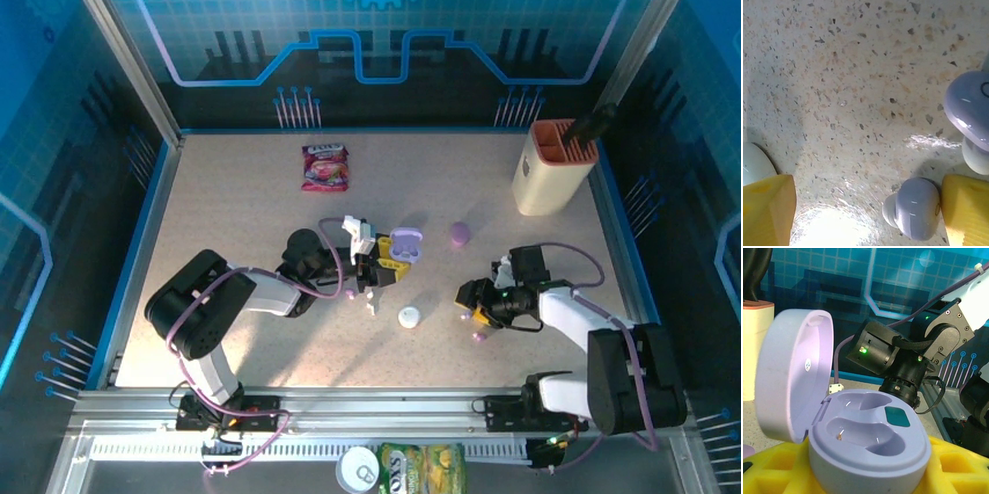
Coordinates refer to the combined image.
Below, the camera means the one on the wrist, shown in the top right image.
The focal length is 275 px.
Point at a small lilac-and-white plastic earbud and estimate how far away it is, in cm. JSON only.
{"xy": [914, 207], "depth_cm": 8.8}
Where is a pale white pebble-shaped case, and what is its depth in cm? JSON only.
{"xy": [748, 164], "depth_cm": 16.6}
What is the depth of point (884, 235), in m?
0.124
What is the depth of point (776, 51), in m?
0.131
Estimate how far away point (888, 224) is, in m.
0.120
